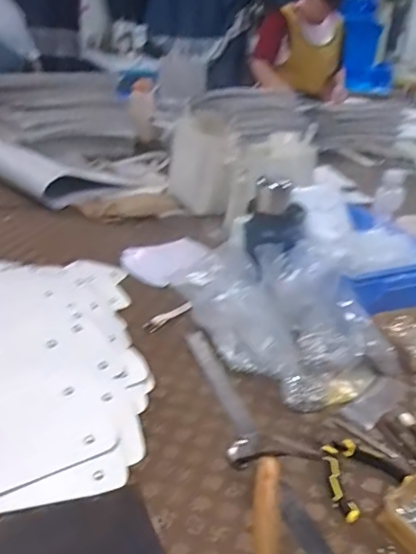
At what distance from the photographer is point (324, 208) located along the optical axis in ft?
3.807

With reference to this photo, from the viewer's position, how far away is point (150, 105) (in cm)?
183.2

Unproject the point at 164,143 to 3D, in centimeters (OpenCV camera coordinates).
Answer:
(-14.5, -45.3, 187.5)

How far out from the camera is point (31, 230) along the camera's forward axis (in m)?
1.205

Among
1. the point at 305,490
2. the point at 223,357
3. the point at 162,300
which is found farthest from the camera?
the point at 162,300

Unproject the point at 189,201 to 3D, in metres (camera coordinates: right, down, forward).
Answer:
(-0.049, -0.207, 1.501)

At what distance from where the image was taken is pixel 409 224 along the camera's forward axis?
49.23 inches

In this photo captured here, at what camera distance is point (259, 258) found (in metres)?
0.908

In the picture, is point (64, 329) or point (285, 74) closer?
point (64, 329)

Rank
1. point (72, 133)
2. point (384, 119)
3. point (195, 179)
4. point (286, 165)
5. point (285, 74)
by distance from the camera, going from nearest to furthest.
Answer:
point (286, 165)
point (195, 179)
point (72, 133)
point (384, 119)
point (285, 74)

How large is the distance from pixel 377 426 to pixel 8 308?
0.570 meters

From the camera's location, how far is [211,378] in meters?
0.818

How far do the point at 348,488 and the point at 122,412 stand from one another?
310 mm

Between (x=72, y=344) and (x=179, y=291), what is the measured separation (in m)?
0.303

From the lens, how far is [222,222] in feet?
4.357

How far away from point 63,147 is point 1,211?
1.419 feet

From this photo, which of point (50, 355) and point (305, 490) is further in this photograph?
point (50, 355)

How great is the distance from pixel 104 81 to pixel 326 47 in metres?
1.338

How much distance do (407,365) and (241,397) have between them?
0.303 m

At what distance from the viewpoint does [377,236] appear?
0.984m

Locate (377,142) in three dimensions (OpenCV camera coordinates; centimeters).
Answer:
(64.6, -50.8, 203.0)

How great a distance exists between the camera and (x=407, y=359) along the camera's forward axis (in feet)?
2.857

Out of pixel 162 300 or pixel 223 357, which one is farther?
pixel 162 300
